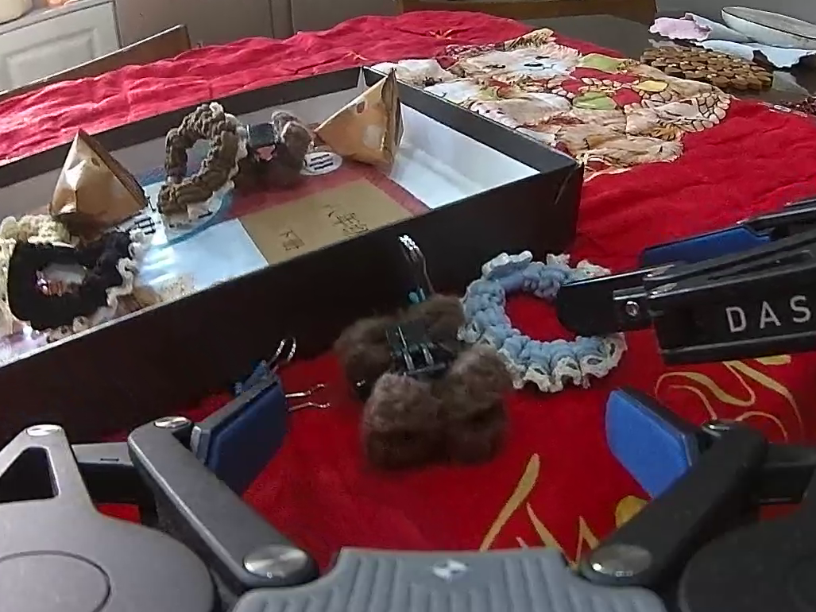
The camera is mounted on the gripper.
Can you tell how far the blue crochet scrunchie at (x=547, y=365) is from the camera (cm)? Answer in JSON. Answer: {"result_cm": 19.3}
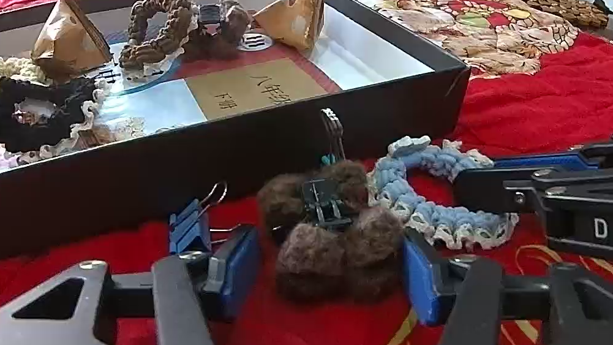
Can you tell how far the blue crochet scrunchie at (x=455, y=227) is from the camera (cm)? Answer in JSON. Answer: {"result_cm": 17.7}
